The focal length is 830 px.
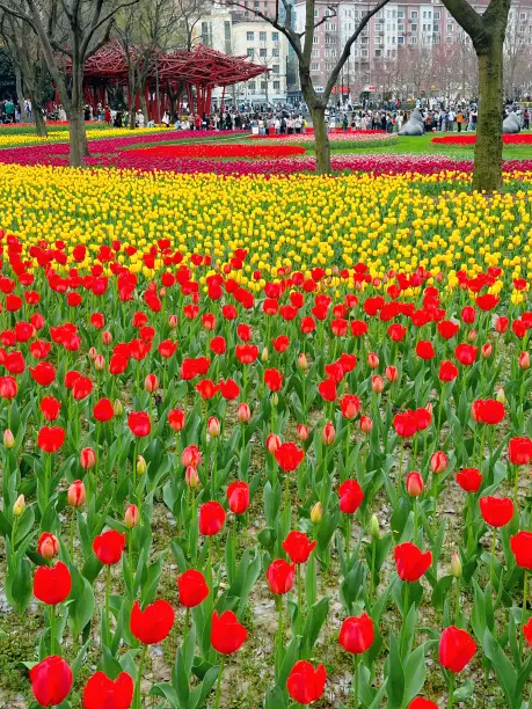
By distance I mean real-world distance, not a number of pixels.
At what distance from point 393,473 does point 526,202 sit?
25.9ft

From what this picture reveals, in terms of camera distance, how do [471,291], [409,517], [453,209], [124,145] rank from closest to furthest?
[409,517]
[471,291]
[453,209]
[124,145]

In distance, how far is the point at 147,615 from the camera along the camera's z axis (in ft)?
5.90

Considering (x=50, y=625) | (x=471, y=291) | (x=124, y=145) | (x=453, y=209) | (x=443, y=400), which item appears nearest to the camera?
(x=50, y=625)

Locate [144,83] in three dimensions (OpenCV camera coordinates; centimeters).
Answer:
(-659, -1465, 4442)

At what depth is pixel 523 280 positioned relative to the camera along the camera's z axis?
17.1 feet

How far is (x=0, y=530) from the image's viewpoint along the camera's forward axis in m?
3.11

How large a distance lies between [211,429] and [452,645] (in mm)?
1636

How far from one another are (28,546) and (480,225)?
7061 millimetres

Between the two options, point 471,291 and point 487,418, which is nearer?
point 487,418

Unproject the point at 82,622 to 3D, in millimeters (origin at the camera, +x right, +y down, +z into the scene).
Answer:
(-561, 819, 2620)

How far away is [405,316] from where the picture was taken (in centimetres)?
550

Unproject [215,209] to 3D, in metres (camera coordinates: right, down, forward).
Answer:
(-0.66, -1.88, 10.71)

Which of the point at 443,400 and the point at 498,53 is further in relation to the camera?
the point at 498,53

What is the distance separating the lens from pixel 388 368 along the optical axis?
3.72m

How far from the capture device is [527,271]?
7.23m

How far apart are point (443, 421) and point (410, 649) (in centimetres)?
192

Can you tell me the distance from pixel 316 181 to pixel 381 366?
979 cm

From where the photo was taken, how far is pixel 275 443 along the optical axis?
3.00 m

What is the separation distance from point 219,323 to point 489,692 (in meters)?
3.42

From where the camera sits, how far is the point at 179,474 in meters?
3.56

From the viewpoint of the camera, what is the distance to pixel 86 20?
44.4 m

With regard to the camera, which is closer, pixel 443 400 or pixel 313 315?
pixel 443 400
